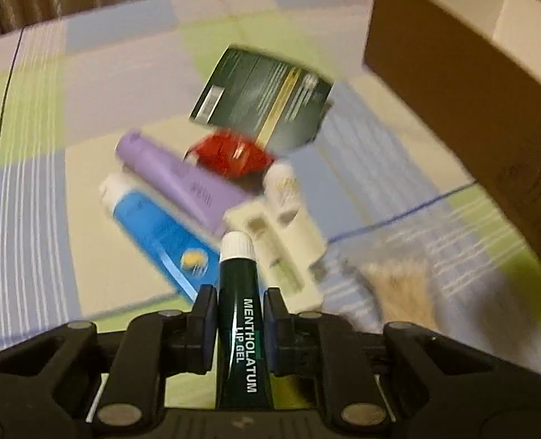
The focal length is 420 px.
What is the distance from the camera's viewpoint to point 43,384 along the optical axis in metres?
0.064

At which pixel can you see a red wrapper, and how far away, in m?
[231, 155], 0.313 m

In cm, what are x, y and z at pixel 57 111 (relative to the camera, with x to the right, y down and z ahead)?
(-21.6, -10.9, 37.4)

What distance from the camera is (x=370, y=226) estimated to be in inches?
12.30

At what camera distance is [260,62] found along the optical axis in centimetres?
37.7

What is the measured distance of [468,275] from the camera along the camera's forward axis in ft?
0.947

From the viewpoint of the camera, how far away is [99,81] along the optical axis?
0.406 metres

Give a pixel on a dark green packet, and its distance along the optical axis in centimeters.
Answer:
(264,99), 36.8 centimeters

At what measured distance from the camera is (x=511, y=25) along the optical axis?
1.535ft

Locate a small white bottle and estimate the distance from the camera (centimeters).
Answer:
[284,186], 30.0 centimeters

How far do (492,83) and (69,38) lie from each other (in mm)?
491

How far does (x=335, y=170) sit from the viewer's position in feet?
1.136

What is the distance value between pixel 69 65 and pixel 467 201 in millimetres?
447

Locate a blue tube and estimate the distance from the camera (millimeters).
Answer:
(156, 230), 276 millimeters

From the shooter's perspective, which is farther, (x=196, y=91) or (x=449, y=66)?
(x=196, y=91)

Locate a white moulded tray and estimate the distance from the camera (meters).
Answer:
(278,247), 0.269 meters

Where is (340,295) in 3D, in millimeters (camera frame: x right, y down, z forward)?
(48, 52, 277)

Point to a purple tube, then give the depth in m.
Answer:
[178,174], 0.307 m

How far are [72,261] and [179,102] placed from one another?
19.2cm

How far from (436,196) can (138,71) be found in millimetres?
331

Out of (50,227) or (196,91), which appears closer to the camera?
(50,227)

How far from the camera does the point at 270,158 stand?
0.321 meters

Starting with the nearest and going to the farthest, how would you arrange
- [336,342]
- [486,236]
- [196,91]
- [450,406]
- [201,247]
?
[450,406] → [336,342] → [201,247] → [486,236] → [196,91]
